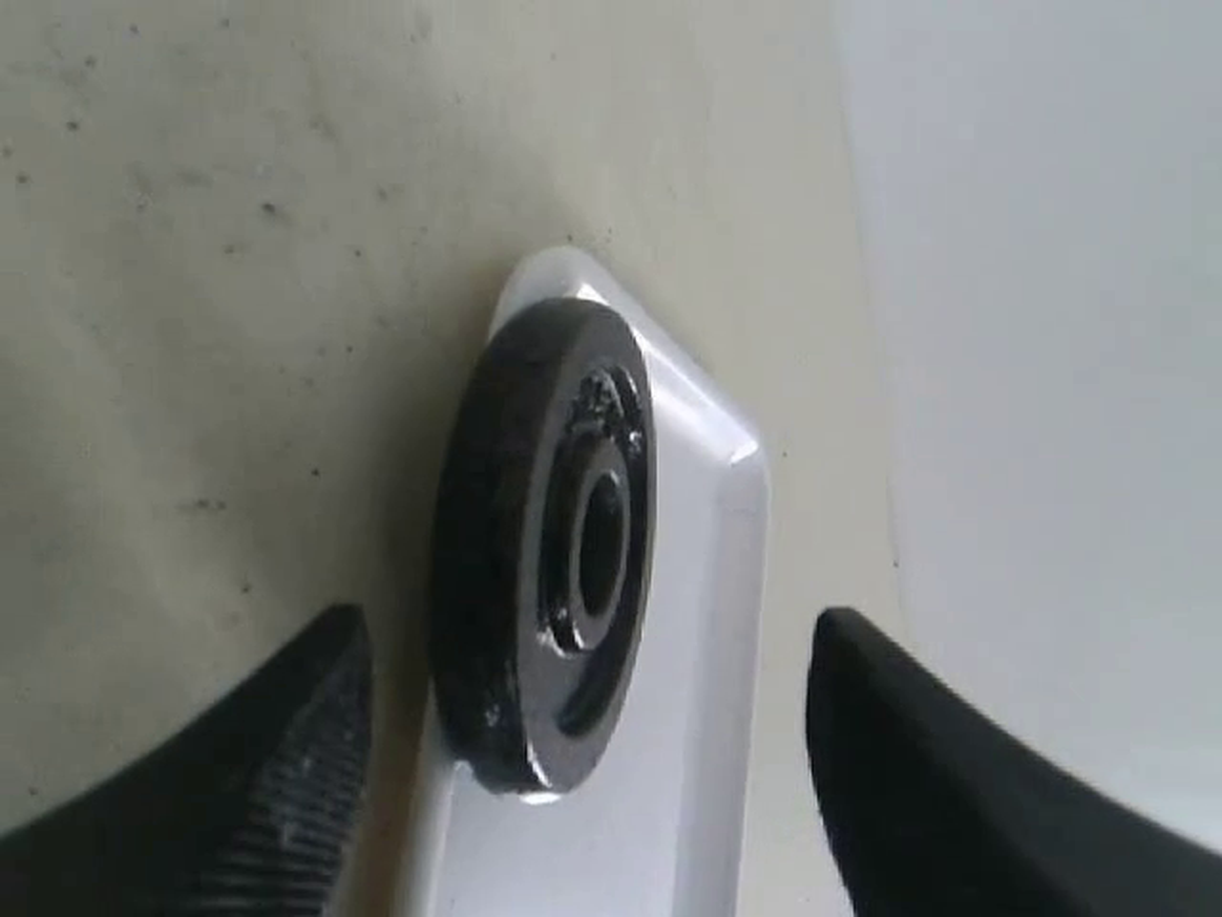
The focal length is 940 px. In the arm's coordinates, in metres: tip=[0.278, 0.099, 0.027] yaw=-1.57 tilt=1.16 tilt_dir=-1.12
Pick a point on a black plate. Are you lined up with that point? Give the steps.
Black plate: pixel (506, 572)
Spot straight below the gripper: (314, 634)
Gap right in the image ≈ 0.010 m
Gap up in the image ≈ 0.010 m
Image right, in the arm's axes = (cos(yaw), sin(yaw)) = (cos(-1.57), sin(-1.57)) = (0.001, -1.000)
Image up, in the arm's axes = (-sin(yaw), cos(yaw)) = (1.000, 0.001)
Move = gap right × image right + gap up × image up = 0.010 × (0.001, -1.000) + 0.010 × (1.000, 0.001) = (0.010, -0.010) m
New position = tip + move = (0.278, 0.099) + (0.010, -0.010) = (0.288, 0.089) m
Distance to move = √(0.010² + (-0.010)²) = 0.014 m
Lined up (within 0.02 m)? 0.014 < 0.02, so yes
